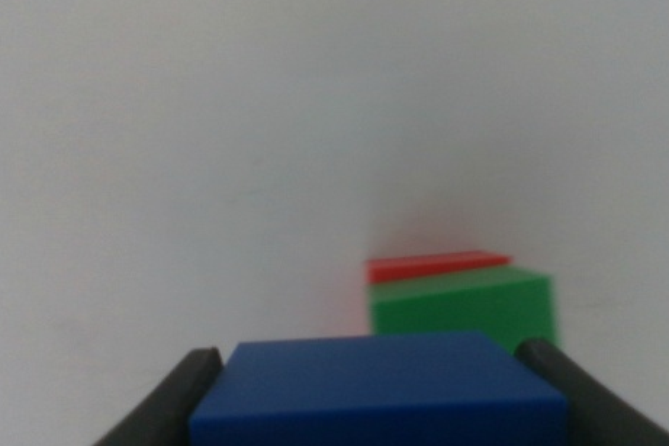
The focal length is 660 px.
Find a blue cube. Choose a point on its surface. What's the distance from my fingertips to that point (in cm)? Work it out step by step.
Where the fingertips would meet: at (384, 389), depth ≈ 11.9 cm
Blue cube: at (417, 410), depth ≈ 9.3 cm
Ahead = object depth - fingertip depth = 9.3 - 11.9 = -2.6 cm
Right of the fingertips ≈ 0.4 cm
Down from the fingertips ≈ -0.3 cm
Straight-line distance = √(ahead² + right² + down²) = √((-2.6)² + 0.4² + (-0.3)²) = 2.6 cm
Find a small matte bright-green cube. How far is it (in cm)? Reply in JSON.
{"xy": [494, 299], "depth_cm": 18.8}
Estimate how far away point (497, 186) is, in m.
0.276
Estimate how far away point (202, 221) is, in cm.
27.5
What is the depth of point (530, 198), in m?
0.276
